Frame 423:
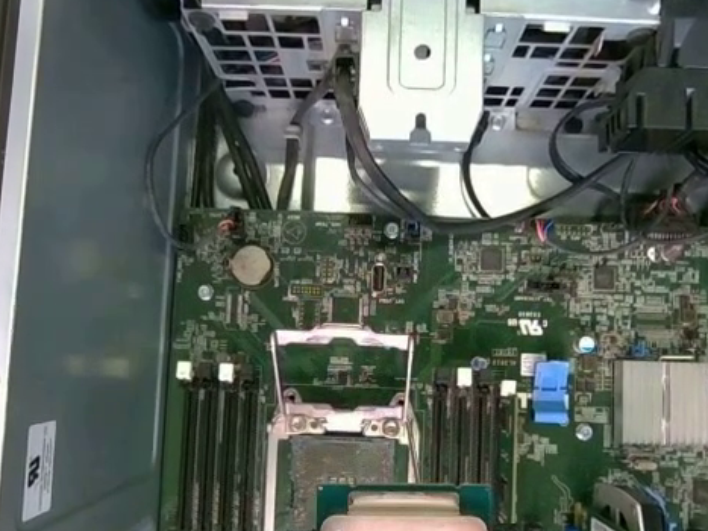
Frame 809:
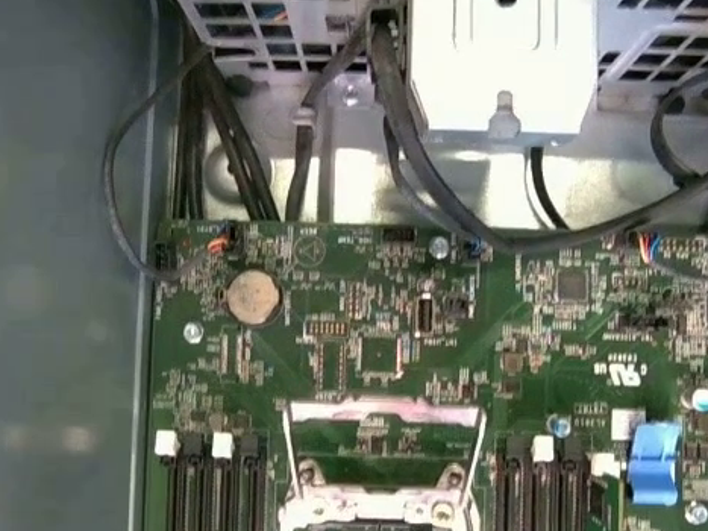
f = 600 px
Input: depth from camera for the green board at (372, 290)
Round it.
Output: 23 centimeters, roughly.
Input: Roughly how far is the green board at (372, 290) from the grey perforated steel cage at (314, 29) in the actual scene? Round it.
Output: 10 centimeters or so.
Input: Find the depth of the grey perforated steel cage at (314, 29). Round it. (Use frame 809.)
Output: Looks like 22 centimeters.
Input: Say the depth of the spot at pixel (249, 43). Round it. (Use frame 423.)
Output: Somewhere near 28 centimeters.
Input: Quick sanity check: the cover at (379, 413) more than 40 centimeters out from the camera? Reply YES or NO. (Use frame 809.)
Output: NO
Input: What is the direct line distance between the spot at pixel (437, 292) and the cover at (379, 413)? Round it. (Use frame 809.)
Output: Straight line: 5 centimeters.
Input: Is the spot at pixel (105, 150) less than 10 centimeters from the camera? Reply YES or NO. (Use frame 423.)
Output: NO
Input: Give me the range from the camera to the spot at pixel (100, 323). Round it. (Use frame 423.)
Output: That's 23 centimeters.
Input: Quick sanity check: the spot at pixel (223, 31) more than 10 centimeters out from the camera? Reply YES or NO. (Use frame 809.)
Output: YES
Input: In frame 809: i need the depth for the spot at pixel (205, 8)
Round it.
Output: I'd say 21 centimeters.
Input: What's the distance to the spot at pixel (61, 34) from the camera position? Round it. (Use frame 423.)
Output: I'd estimate 19 centimeters.
